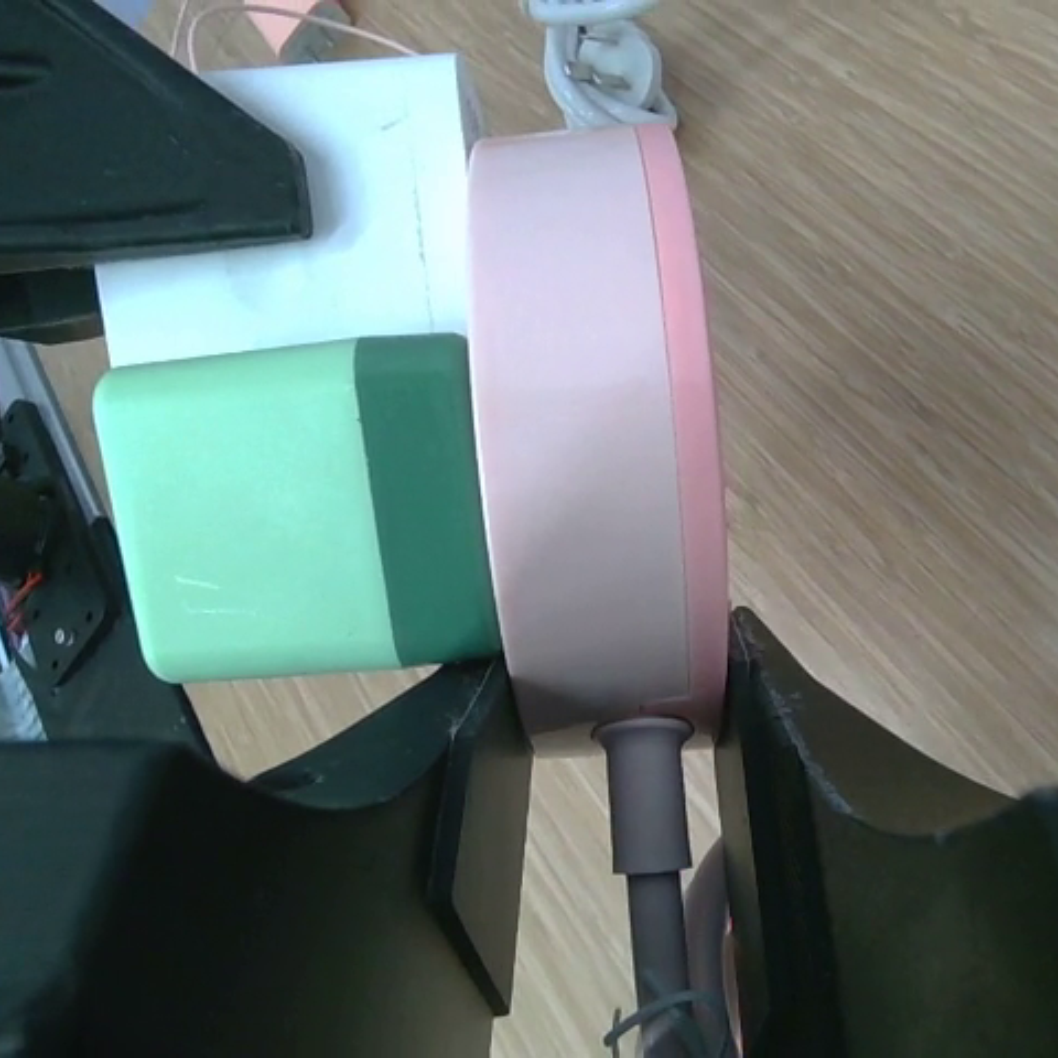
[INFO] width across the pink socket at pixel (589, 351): 3 cm
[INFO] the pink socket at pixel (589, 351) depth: 10 cm
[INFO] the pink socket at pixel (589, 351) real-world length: 7 cm
